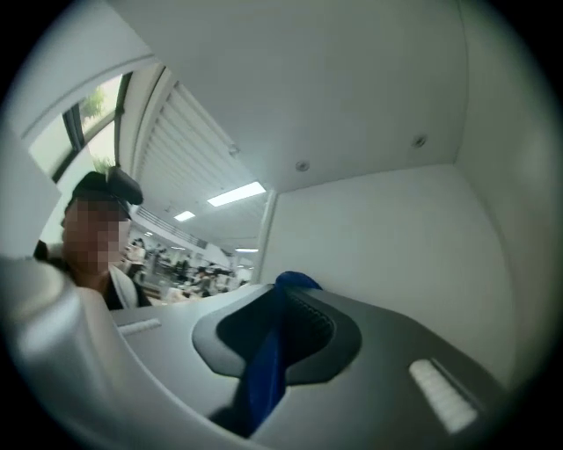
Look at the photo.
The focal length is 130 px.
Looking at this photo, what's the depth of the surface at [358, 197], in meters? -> 0.142
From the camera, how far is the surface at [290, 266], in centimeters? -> 14.6
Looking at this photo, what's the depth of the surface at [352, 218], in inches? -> 5.3
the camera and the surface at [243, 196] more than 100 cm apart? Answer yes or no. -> Yes.
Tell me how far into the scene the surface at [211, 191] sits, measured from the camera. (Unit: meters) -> 2.152
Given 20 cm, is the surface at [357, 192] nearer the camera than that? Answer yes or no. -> Yes.
